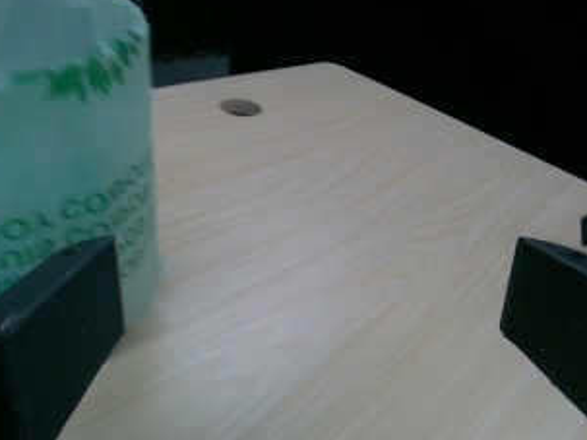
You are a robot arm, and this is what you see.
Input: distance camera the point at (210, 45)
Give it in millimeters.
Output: 2575 millimeters from the camera.
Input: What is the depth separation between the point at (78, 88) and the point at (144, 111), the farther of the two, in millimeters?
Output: The gap is 36 millimeters.
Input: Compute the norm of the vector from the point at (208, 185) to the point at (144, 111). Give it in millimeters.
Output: I get 195 millimeters.
